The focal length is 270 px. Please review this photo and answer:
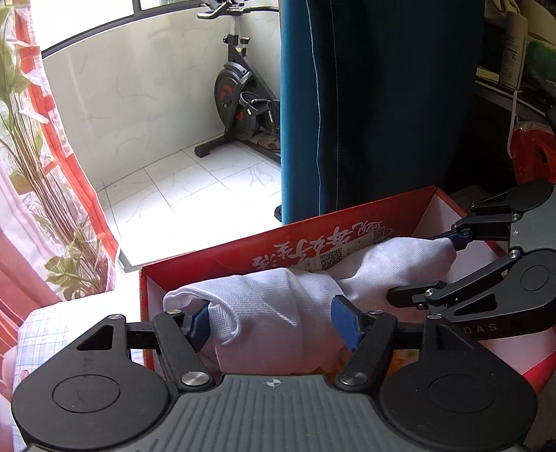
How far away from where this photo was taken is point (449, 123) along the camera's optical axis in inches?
12.84

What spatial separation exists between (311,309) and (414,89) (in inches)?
12.41

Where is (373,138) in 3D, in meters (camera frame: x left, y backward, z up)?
(-0.132, -0.343, 0.122)

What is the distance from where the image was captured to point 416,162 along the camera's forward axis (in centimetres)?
38.0

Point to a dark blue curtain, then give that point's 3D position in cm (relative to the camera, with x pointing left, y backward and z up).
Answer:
(368, 101), at (-11.5, -30.0, 15.9)

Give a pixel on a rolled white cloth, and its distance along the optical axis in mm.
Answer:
(279, 298), 136 mm

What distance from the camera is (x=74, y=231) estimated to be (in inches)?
21.86

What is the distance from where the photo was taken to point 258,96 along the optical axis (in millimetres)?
1213

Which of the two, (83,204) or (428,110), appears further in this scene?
(83,204)

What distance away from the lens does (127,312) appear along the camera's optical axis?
308 millimetres

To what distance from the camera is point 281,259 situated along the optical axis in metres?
0.24

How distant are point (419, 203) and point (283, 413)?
0.27 meters

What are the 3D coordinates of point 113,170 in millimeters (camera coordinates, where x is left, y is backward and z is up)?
(1108, -1540, 382)

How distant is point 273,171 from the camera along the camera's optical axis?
4.830ft

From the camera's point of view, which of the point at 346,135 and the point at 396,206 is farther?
the point at 346,135

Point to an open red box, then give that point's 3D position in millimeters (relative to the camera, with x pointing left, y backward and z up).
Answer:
[221, 255], at (46, -214, -24)

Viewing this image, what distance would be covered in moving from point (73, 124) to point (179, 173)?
2.622 ft

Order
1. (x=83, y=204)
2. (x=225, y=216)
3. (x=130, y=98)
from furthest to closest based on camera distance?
(x=130, y=98), (x=225, y=216), (x=83, y=204)

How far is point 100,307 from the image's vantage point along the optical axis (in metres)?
0.32

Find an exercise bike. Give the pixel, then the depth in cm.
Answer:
(239, 97), 124.7 cm

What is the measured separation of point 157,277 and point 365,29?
13.09 inches
